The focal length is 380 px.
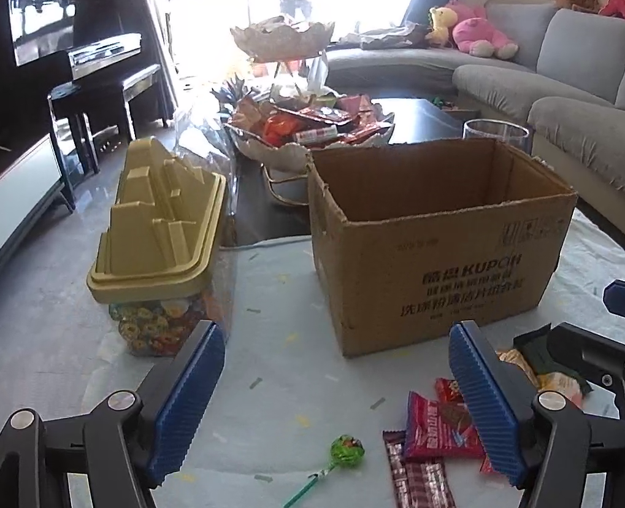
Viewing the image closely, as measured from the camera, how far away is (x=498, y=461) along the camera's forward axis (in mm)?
71

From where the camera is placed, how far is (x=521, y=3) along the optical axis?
188.4 centimetres

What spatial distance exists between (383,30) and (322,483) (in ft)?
8.134

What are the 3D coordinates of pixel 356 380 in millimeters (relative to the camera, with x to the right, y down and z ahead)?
(39, 115, 329)

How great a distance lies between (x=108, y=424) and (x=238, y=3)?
173.29 inches

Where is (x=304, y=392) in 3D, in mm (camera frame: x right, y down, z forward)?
(-8, 124, 322)

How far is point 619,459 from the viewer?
55 millimetres

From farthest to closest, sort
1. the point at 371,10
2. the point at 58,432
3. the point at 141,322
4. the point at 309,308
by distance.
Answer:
the point at 371,10, the point at 309,308, the point at 141,322, the point at 58,432

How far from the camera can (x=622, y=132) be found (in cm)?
81.5

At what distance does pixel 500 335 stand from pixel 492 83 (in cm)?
149.4

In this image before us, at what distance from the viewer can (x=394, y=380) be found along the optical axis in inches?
12.77

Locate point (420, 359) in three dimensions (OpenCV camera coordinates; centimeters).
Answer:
(10.1, 10.2, 34.1)

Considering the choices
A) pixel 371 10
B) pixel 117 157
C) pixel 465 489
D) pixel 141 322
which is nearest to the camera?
pixel 465 489

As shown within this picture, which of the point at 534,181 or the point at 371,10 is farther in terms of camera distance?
the point at 371,10

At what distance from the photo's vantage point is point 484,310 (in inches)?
13.62

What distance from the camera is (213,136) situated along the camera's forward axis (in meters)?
0.625

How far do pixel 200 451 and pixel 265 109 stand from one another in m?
0.525

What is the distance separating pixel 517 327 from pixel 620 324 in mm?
143

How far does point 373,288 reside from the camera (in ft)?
0.965

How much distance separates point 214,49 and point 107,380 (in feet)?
13.595

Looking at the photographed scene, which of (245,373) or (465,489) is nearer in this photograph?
(465,489)

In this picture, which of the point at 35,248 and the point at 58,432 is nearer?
the point at 58,432

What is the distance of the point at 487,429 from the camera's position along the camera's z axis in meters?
0.080
